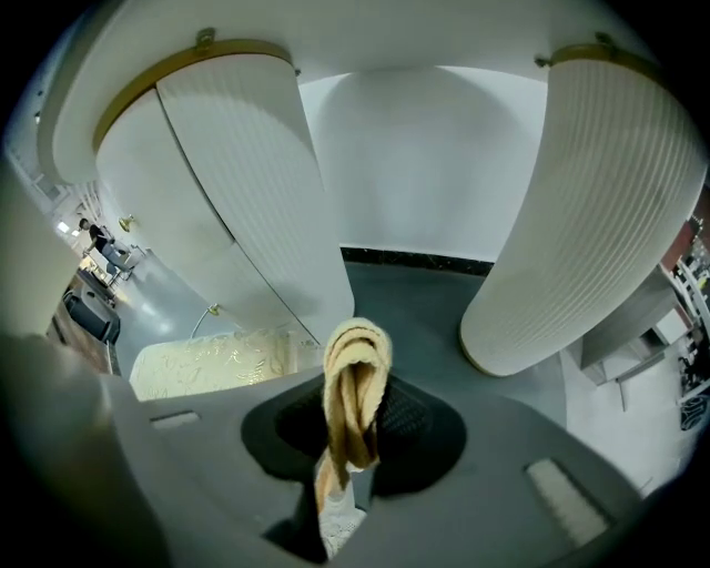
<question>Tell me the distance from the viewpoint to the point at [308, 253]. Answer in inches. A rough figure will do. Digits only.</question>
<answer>13</answer>
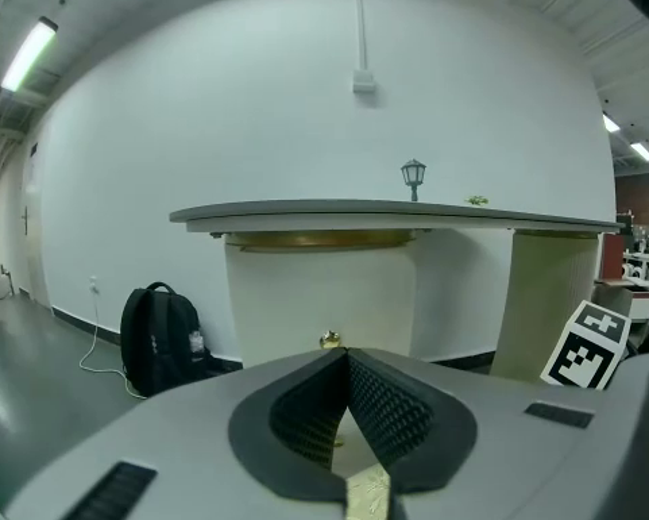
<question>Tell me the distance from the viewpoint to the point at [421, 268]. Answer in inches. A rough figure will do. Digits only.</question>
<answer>30</answer>
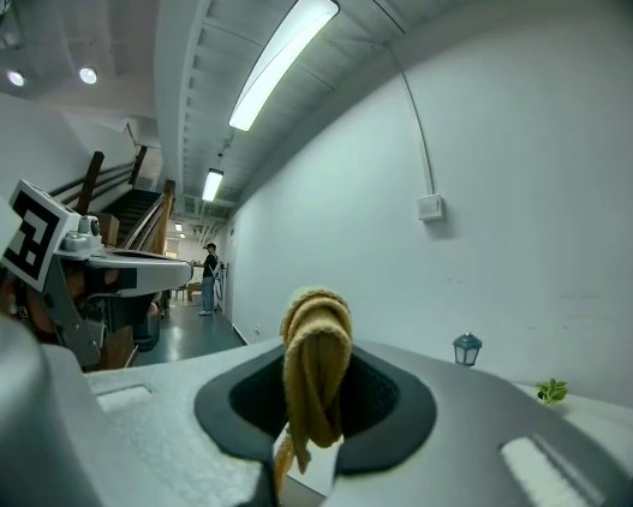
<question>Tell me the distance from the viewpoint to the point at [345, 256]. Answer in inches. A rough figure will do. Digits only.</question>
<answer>37</answer>
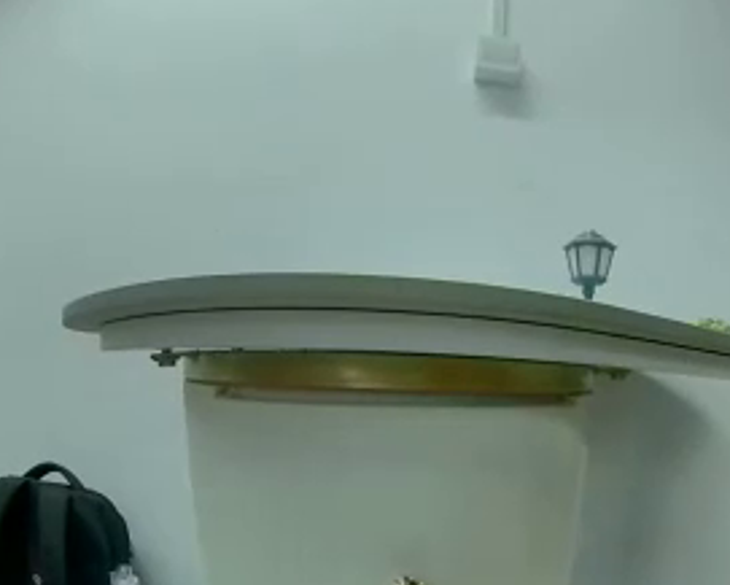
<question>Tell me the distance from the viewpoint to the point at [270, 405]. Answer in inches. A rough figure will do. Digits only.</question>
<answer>9</answer>
